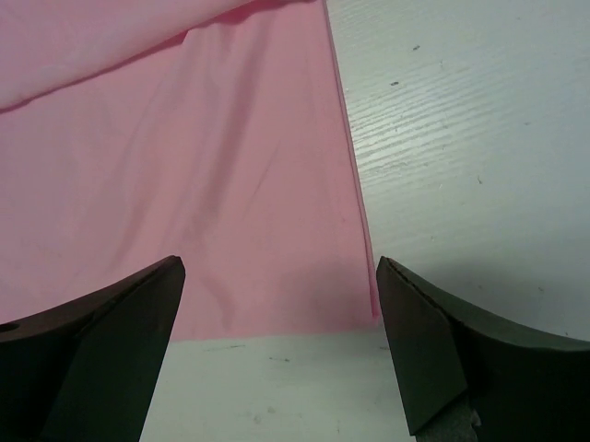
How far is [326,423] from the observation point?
0.800 ft

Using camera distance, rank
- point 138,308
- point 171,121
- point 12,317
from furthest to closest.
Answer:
point 12,317 > point 171,121 > point 138,308

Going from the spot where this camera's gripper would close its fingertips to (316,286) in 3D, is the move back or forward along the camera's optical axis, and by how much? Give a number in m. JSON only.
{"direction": "forward", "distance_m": 0.089}

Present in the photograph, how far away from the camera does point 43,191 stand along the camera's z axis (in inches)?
13.17

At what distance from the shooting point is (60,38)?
312 millimetres

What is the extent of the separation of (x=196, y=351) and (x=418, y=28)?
26.8cm

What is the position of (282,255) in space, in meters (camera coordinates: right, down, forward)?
(-0.009, 0.020, 0.246)

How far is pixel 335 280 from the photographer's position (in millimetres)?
233

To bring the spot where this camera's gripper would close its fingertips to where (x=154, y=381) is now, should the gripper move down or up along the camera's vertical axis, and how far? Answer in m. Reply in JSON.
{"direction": "down", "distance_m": 0.036}

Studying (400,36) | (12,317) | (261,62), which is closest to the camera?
(400,36)

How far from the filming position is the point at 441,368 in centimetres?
8.8

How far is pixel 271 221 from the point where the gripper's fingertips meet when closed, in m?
0.101

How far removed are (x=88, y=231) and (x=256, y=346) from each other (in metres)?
0.183

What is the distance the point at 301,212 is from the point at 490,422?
0.588 ft

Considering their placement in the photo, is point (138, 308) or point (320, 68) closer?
point (138, 308)

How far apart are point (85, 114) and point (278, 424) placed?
0.972 ft

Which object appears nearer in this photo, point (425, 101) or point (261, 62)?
point (425, 101)

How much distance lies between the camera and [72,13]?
304 mm

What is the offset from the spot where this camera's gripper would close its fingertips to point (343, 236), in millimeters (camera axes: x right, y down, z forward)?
(37, -10, 80)

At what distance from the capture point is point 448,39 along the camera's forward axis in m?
0.198

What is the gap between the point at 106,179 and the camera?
0.303 m

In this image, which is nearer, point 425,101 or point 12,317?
point 425,101

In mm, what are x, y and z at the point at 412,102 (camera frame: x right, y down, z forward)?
(68, -72, 207)

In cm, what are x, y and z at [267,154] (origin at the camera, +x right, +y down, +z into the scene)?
(-1.9, -4.9, 24.4)

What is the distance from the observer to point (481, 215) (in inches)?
7.81

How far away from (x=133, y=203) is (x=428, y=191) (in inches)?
8.88

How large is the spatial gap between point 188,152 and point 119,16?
0.129 m
